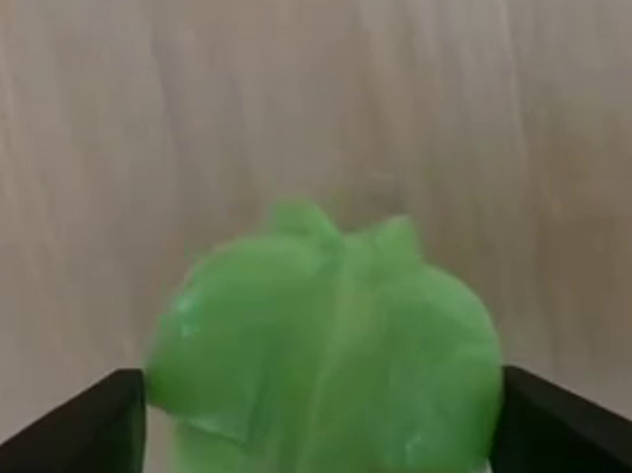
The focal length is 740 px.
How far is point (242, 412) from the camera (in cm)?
10.2
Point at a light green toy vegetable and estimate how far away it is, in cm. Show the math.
Pixel: (326, 358)
Endpoints: (177, 469), (502, 381)
Apparent size = sqrt((502 - 177)^2 + (469 - 381)^2) = 337 px
True size ≈ 4.7 cm
Depth = focal length * true size / apparent size = 740 * 4.7 / 337 = 10.3 cm
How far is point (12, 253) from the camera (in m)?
0.140
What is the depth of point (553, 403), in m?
0.089
